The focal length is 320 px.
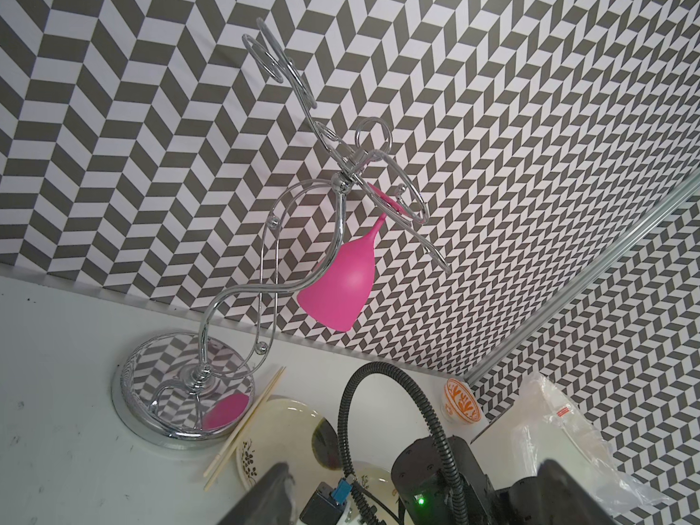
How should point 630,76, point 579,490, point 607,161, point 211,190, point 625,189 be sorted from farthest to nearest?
point 625,189, point 607,161, point 630,76, point 211,190, point 579,490

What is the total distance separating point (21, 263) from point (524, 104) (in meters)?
0.671

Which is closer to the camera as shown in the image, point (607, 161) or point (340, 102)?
point (340, 102)

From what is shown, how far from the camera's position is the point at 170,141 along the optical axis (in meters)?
0.392

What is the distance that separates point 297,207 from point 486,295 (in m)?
0.471

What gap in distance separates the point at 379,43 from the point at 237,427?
0.466 meters

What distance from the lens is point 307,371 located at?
572 mm

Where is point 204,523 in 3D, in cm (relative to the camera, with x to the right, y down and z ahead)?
(-14.9, 25.4, 33.5)

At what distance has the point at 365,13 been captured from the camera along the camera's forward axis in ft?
1.175

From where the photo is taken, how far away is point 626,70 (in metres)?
0.456

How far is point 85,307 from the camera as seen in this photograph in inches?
17.35

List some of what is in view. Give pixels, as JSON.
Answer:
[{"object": "wire stand", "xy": [183, 393]}]

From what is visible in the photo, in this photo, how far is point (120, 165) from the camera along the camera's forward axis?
1.298 ft

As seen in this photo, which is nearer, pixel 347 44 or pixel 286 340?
pixel 347 44

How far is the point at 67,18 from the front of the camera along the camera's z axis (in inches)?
12.81

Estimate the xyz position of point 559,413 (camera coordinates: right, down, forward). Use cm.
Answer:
(41.5, 27.9, 55.5)

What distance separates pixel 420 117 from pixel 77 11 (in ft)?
1.110

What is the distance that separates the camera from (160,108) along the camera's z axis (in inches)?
14.70
